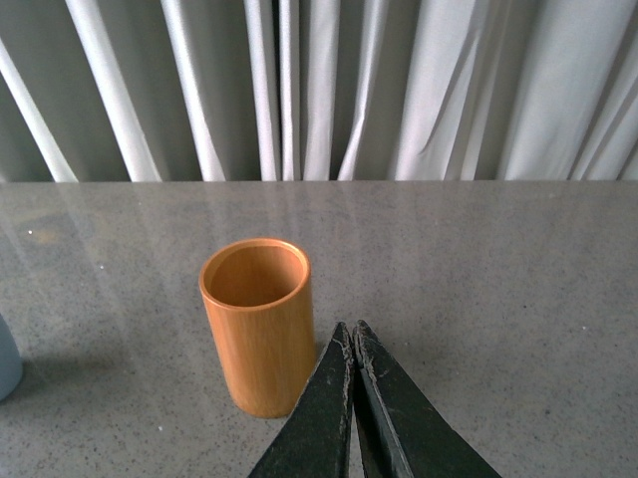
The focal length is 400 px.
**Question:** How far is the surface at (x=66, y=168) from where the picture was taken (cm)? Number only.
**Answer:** 67.2

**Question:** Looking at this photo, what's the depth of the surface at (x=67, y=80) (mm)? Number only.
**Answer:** 619

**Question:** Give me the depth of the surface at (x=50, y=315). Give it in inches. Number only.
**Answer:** 17.0

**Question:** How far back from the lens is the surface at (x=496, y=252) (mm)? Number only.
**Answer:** 509

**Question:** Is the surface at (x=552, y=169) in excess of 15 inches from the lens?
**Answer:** yes

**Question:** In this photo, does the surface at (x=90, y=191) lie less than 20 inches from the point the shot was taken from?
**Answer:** no

